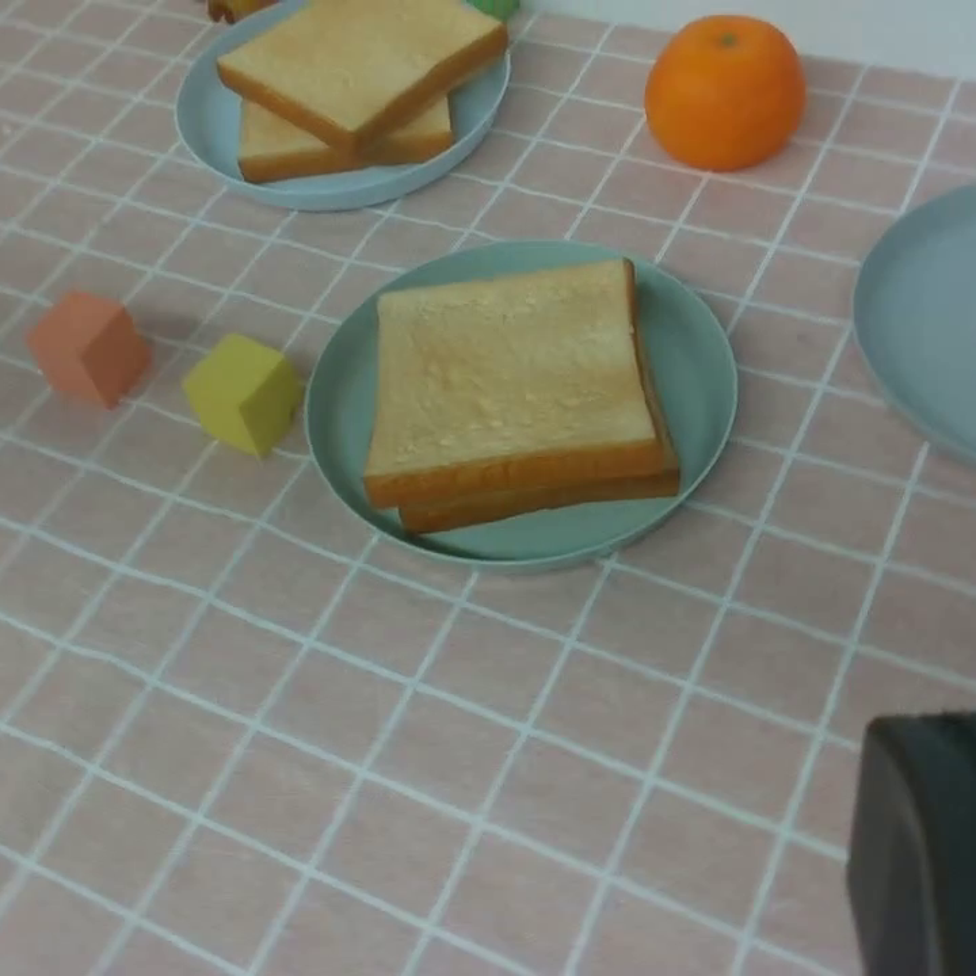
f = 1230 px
Measure how far the mint-green plate at (x=545, y=540) and the orange cube at (x=87, y=343) are from each other.
0.229 m

For a two-finger grasp, how wide is the orange cube at (x=87, y=343)?
0.049 m

Estimate depth: the mint-green plate at (x=545, y=540).
0.499 m

